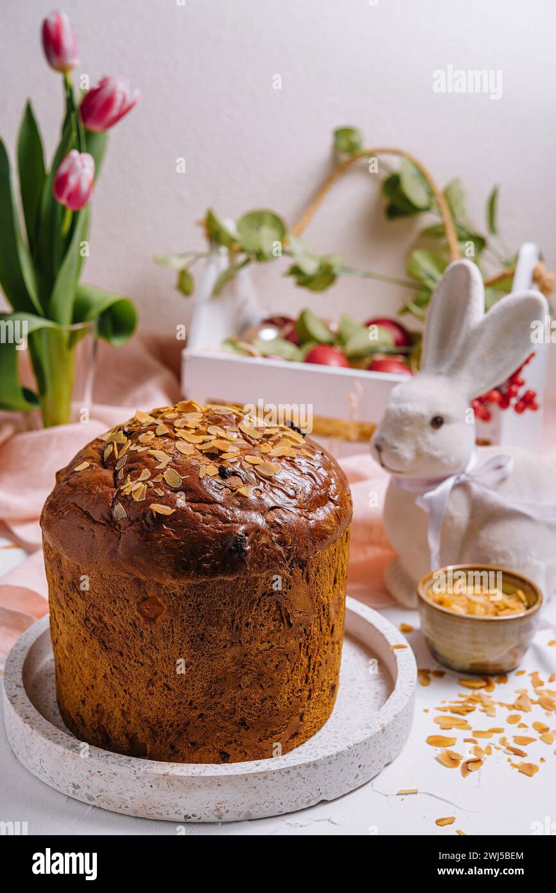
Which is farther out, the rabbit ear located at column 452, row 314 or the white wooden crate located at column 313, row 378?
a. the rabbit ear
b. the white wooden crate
b
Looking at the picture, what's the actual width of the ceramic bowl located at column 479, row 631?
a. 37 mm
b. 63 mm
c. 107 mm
b
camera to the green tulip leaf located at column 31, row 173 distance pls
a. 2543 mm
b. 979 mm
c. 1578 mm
b
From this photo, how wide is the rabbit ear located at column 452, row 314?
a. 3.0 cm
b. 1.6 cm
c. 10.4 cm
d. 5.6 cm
a
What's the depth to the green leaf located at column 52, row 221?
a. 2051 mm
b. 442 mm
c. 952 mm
c
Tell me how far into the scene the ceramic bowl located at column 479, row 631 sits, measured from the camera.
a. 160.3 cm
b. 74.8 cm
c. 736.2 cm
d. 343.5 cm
b
